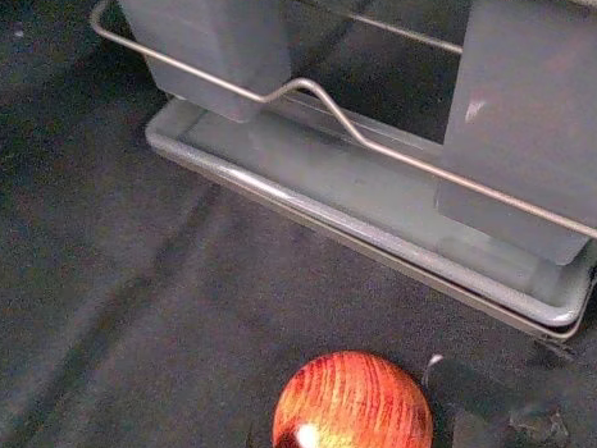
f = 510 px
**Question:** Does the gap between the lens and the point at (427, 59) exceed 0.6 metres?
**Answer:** no

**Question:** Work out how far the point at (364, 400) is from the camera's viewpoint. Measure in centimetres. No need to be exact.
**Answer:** 19 centimetres

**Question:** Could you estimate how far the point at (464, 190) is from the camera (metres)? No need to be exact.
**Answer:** 0.19 metres

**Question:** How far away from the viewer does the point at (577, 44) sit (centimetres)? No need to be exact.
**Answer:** 13 centimetres

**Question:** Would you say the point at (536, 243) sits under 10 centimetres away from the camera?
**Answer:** no

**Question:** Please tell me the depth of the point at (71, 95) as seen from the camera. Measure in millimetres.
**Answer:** 316 millimetres

